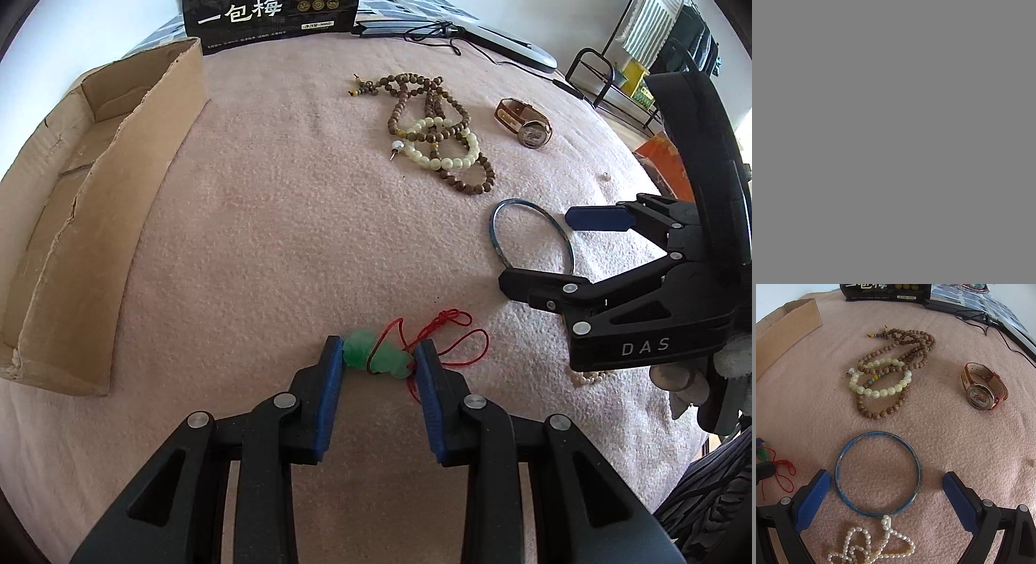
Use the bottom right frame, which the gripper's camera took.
Operator: The wristwatch located at (980,396) is it farther from camera than the surface at (911,554)?
Robot: Yes.
Operator: Check if the surface at (939,394) is closer to camera than the surface at (860,443).
Robot: No.
Operator: In the actual world, the wristwatch located at (980,396) is how far from the surface at (919,460) in m?
Robot: Approx. 0.092 m.
Operator: Which sits further from the lens, the surface at (919,460) or the surface at (840,359)?
Robot: The surface at (840,359).
Operator: The surface at (911,554) is how far from the surface at (840,359) in m?
Robot: Approx. 0.221 m.
Operator: What is the distance between the camera and the surface at (791,373) in m?
Robot: Approx. 0.156 m.
Operator: What's the range from the camera to the surface at (765,374) in m?
Robot: Approx. 0.159 m.
